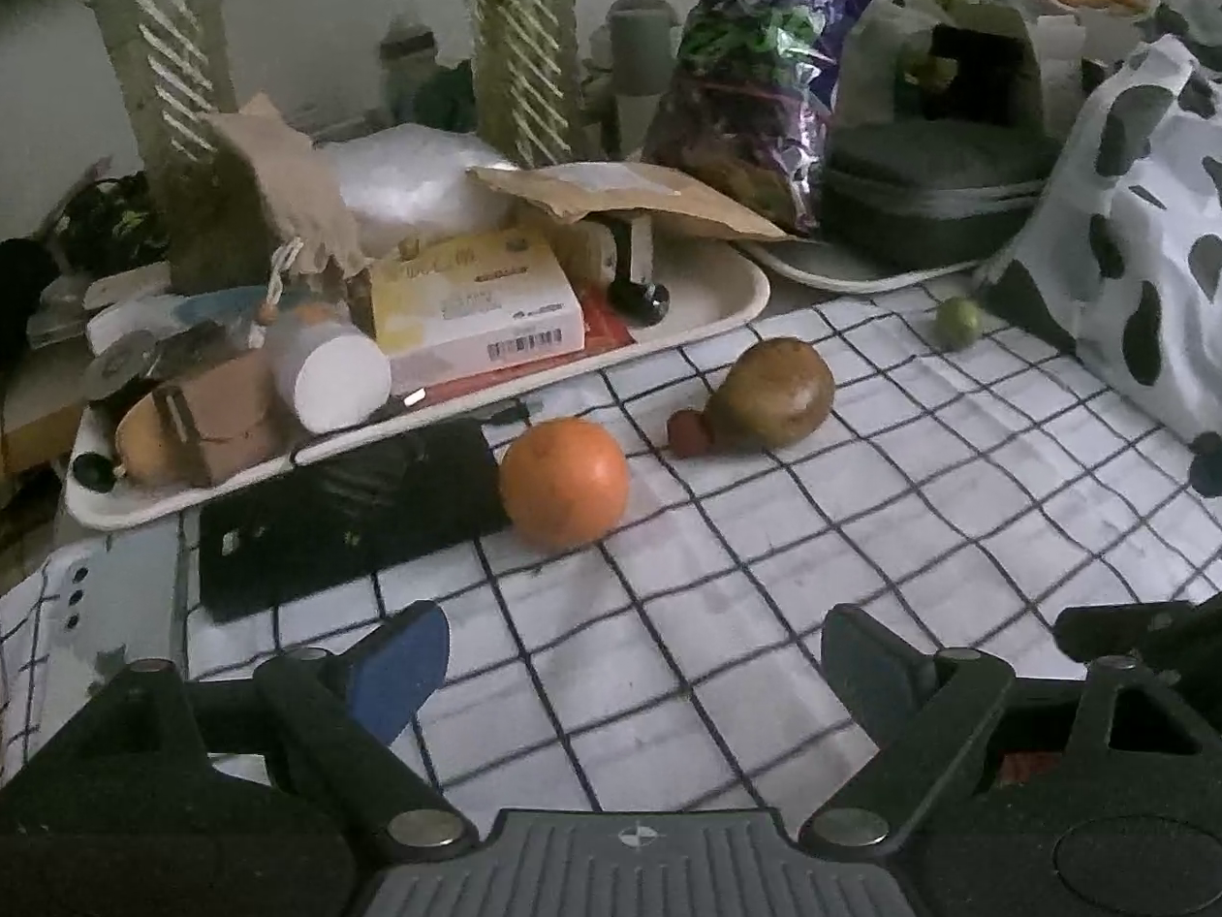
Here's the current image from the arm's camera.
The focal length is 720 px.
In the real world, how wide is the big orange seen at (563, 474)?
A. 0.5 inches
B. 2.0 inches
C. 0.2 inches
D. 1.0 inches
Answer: B. 2.0 inches
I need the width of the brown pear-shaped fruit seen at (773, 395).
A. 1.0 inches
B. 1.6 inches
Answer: B. 1.6 inches
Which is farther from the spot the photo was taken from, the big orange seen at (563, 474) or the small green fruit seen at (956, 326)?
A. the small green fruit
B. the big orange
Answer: A. the small green fruit
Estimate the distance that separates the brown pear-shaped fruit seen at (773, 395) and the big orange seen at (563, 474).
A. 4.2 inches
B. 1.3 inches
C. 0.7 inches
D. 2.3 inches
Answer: A. 4.2 inches
